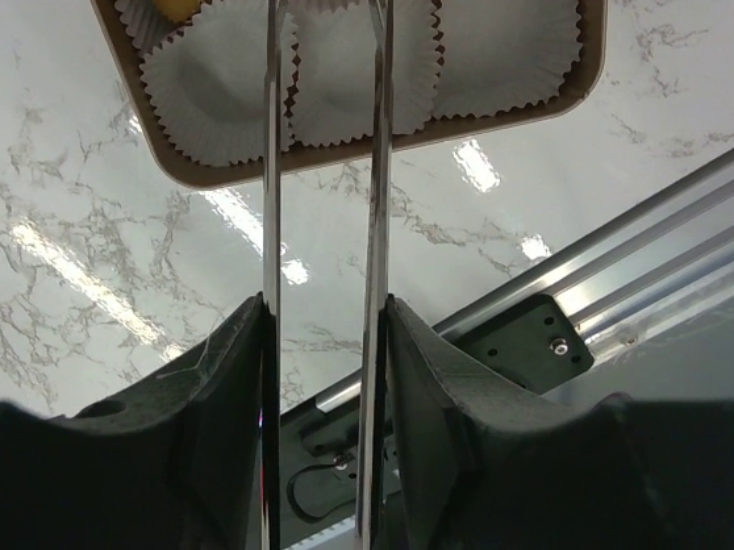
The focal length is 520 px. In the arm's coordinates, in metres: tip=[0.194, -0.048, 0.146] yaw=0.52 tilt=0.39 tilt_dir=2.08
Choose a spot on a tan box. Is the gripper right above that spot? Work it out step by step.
Tan box: at (299, 155)
Going straight down, the gripper lands at: (323, 155)
Offset right in the image ~ -0.011 m
Offset up in the image ~ 0.012 m
Image right, in the arm's axes = (cos(yaw), sin(yaw)) = (cos(0.52), sin(0.52)) = (0.868, 0.497)
Image up, in the arm's axes = (-sin(yaw), cos(yaw)) = (-0.497, 0.868)
Move = offset right * image right + offset up * image up = -0.011 * (0.868, 0.497) + 0.012 * (-0.497, 0.868) = (-0.016, 0.005) m
New position = tip + move = (0.194, -0.048) + (-0.016, 0.005) = (0.178, -0.043) m
Length of the move = sqrt((-0.016)**2 + 0.005**2) = 0.017 m
Lined up (within 0.02 m)? 0.017 < 0.02, so yes
